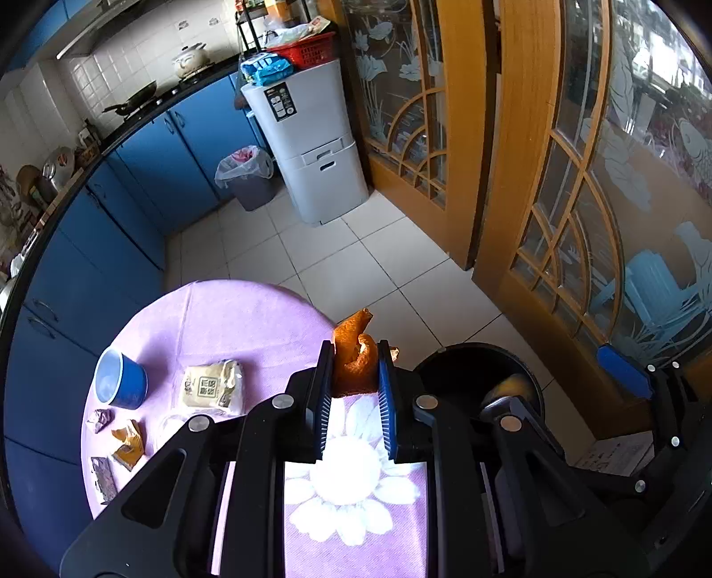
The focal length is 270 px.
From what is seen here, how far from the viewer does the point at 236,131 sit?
4.016 feet

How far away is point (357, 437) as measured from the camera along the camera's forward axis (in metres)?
0.202

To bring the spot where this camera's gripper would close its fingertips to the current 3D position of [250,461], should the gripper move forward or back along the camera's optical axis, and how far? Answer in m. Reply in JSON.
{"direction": "back", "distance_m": 0.080}

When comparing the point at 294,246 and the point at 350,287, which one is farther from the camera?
the point at 294,246

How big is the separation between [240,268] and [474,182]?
3.378 feet

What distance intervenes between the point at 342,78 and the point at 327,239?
0.698 metres

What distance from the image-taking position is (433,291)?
36.59 inches

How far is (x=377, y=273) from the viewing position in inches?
40.14

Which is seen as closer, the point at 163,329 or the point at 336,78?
the point at 163,329

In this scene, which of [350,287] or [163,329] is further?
[350,287]

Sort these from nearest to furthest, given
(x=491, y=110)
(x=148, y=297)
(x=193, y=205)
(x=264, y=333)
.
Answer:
(x=264, y=333)
(x=491, y=110)
(x=148, y=297)
(x=193, y=205)

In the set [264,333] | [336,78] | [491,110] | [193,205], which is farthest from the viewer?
[193,205]

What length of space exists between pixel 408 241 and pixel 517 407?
3.253ft

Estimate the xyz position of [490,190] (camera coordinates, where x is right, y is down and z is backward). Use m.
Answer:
(0.339, -0.244, -0.598)

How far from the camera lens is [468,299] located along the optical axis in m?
0.884

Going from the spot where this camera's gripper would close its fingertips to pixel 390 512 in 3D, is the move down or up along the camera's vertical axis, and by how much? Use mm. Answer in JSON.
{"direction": "down", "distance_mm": 143}

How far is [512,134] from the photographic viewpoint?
1.412ft

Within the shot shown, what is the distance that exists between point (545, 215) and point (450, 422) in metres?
0.610

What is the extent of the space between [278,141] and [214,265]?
706 millimetres

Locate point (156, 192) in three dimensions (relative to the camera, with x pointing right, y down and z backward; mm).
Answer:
(-1143, -550, -1194)

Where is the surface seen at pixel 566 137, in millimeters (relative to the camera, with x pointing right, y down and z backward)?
(382, -273, -327)

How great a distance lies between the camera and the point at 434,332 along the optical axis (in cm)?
84.9

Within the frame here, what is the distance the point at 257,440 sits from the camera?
5.8 centimetres

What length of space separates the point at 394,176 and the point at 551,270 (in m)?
0.715

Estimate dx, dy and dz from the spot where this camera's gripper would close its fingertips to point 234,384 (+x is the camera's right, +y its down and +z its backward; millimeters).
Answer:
(-115, 57, -102)

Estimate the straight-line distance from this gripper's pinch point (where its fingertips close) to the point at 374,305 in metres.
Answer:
0.821

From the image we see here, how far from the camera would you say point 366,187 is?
1222 millimetres
